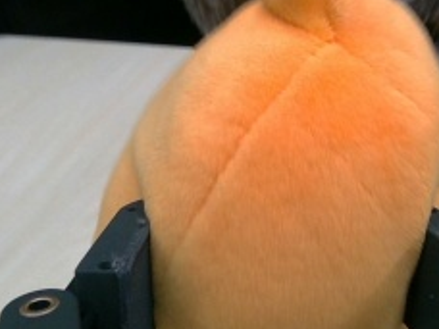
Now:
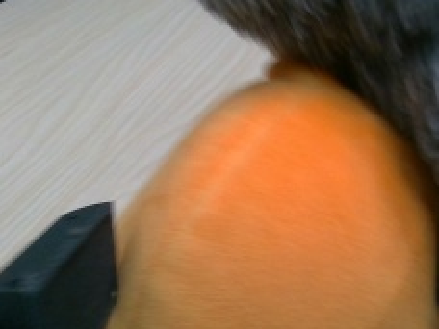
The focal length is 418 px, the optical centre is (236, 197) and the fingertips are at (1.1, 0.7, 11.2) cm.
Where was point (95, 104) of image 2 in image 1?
[44, 154]
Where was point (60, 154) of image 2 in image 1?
[9, 204]
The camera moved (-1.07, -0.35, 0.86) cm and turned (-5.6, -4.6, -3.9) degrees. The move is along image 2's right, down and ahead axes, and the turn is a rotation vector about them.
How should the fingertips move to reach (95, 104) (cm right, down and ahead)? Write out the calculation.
In image 1: (44, 154)
Lens distortion: small
Corrected for the turn = (44, 154) rotated by (5.6, 4.6, 3.9) degrees = (85, 103)
Parallax in x = 85 − 95 = -10 px
Pixels from centre = 85 − 236 = -151 px
Depth = (focal length × move right − pixels from centre × move ahead) ÷ parallax = (418 × (-1.07) − (-151) × 0.86) ÷ (-10) = (-447.26 − (-129.86)) ÷ (-10) = -317.4 ÷ (-10) = 31.7 cm
Right of the camera = (x − centre x) × depth ÷ focal length = (95 − 236) × 31.7 ÷ 418 = -10.7 cm
Down from the camera = (y − centre y) × depth ÷ focal length = (104 − 197) × 31.7 ÷ 418 = -7.1 cm
From the fingertips = (right, down, depth) − fingertips = (-10.7, -7.1, 31.7) − (1.1, 0.7, 11.2) = (-11.8, -7.8, 20.5) cm
Between the fingers? no
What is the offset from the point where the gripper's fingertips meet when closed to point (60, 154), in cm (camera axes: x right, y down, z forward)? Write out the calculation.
In image 1: (9, 204)
Lens distortion: small
Corrected for the turn = (9, 204) rotated by (5.6, 4.6, 3.9) degrees = (51, 150)
Parallax in x = 51 − 60 = -9 px, too small to triangulate
Estimated depth ≈ 28.7 cm
Right of the camera = (x − centre x) × depth ÷ focal length = (60 − 236) × 28.7 ÷ 418 = -12.1 cm
Down from the camera = (y − centre y) × depth ÷ focal length = (154 − 197) × 28.7 ÷ 418 = -3.0 cm
From the fingertips = (right, down, depth) − fingertips = (-12.1, -3.0, 28.7) − (1.1, 0.7, 11.2) = (-13.2, -3.7, 17.5) cm
Between the fingers? no
